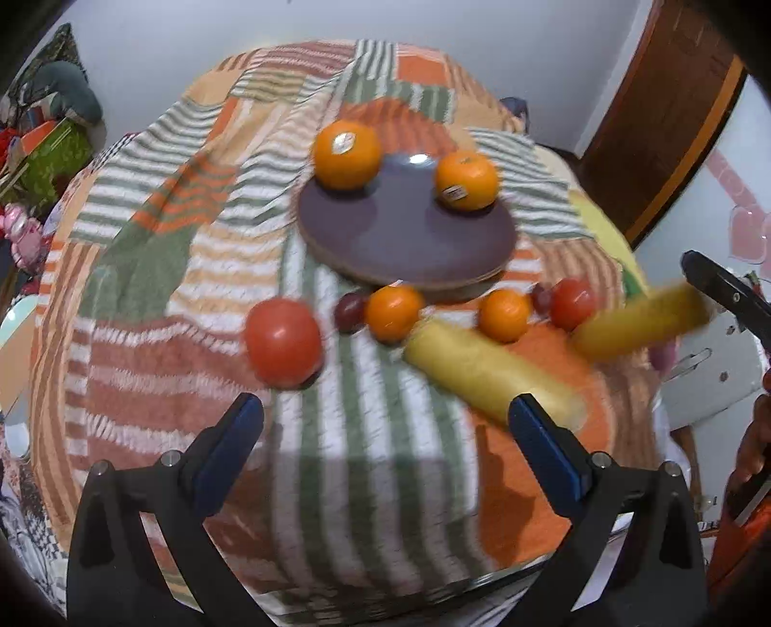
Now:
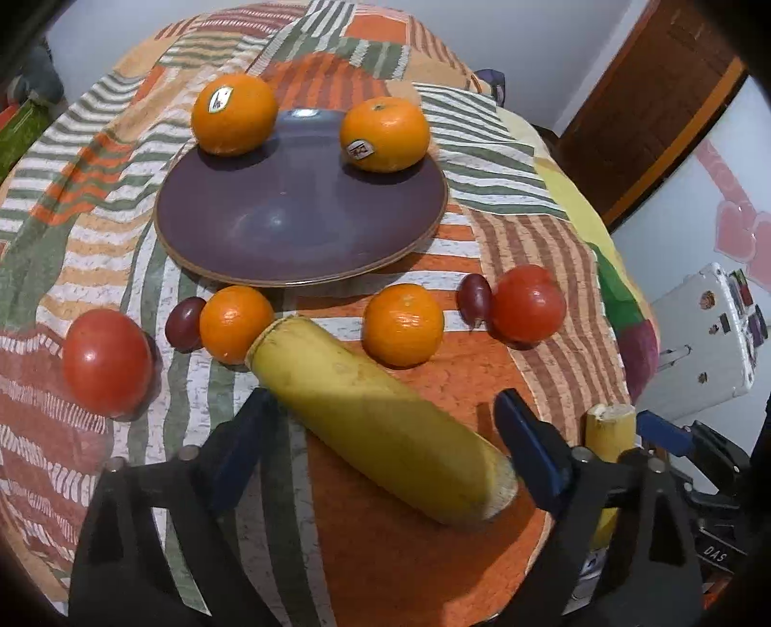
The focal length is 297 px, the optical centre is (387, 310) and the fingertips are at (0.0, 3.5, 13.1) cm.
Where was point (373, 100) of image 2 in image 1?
[457, 154]
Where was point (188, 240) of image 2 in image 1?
[339, 253]
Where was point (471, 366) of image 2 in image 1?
[546, 343]
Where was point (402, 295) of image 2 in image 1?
[506, 295]
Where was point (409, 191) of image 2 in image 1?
[491, 225]
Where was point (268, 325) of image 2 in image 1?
[424, 312]
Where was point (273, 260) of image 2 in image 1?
[408, 270]
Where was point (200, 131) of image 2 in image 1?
[321, 168]
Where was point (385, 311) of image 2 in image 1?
[497, 305]
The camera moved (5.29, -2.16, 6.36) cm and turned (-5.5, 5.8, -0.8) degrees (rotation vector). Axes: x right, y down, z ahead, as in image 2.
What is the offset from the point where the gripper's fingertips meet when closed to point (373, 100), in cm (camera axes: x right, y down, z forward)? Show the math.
Match in image 1: (457, 154)
Lens distortion: too large to triangulate
Depth by eye ≈ 16.6 cm
Right of the camera ≈ -0.9 cm
Down from the camera ≈ -14.4 cm
Offset = (right, down, depth) - fingertips = (-0.9, -14.4, 16.6) - (0.0, 3.5, 13.1) = (-0.9, -17.9, 3.5) cm
If I closed now, would that point be between the fingertips? no
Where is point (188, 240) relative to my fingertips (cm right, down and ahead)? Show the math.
Match in image 1: (339, 253)
Lens distortion: too large to triangulate
Depth by eye ≈ 12.9 cm
Right of the camera ≈ -10.6 cm
Down from the camera ≈ -3.7 cm
Offset = (right, down, depth) - fingertips = (-10.6, -3.7, 12.9) - (0.0, 3.5, 13.1) = (-10.6, -7.2, -0.2) cm
If I closed now, would that point be between the fingertips? no
